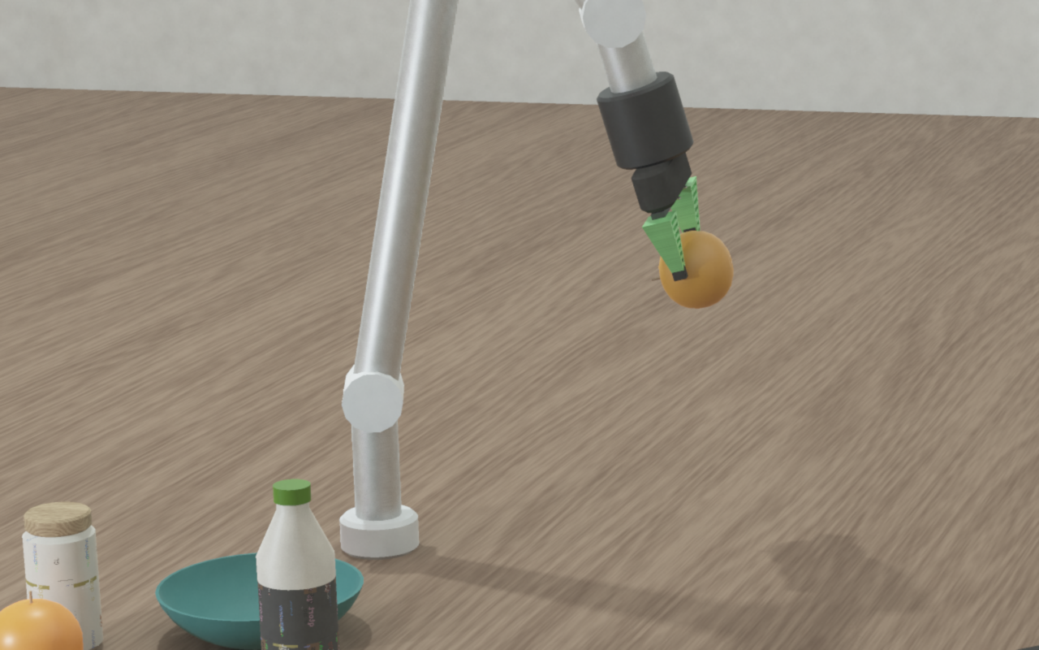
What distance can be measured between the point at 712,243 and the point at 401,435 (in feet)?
1.96

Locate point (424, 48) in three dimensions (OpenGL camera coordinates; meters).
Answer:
(-0.086, 0.253, -2.339)

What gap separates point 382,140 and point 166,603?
8.807ft

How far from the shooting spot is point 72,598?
2191mm

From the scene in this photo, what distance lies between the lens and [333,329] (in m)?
3.37

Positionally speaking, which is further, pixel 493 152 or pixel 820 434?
pixel 493 152

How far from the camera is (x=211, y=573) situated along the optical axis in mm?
2309

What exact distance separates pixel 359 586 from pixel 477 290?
1365 mm

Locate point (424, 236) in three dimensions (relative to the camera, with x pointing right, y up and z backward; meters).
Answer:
(-0.146, 0.136, -3.944)

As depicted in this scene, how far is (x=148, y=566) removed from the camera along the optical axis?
96.07 inches

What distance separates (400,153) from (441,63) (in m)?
0.09

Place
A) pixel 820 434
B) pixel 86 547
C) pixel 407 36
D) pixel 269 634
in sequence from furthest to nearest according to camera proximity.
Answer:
pixel 820 434
pixel 407 36
pixel 86 547
pixel 269 634

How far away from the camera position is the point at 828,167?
442.3cm

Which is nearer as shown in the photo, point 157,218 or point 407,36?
point 407,36

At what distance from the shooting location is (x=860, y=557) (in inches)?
94.57

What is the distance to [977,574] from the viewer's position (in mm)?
2345

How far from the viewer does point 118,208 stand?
4.25 metres
